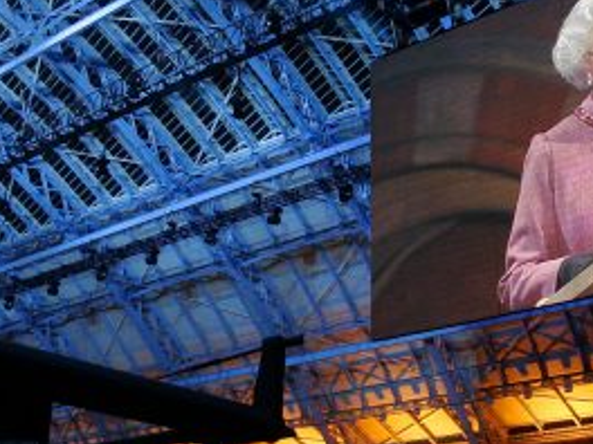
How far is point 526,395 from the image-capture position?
24.6 metres

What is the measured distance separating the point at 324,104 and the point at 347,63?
3.88 ft

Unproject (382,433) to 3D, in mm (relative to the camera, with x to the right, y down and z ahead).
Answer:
(2484, 6129, 27612)

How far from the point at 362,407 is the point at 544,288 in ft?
45.6

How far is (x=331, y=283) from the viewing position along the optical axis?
25.9 metres

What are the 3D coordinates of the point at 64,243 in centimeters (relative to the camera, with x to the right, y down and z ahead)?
(-652, 61, 2678)

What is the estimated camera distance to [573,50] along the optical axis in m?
14.7

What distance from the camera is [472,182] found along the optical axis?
1497 centimetres

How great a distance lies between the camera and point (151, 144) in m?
24.6

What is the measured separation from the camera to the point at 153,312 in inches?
1165

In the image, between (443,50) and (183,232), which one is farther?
(183,232)

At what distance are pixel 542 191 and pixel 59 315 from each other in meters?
20.9

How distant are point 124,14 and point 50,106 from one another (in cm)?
378

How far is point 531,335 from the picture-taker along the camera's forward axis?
22780mm

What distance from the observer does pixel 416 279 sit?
1499cm

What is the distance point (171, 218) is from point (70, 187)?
10.3 ft

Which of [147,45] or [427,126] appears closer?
[427,126]

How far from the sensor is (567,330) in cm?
2282

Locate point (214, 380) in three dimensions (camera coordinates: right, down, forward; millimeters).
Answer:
(-2415, 4660, 28061)

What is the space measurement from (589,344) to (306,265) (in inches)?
304
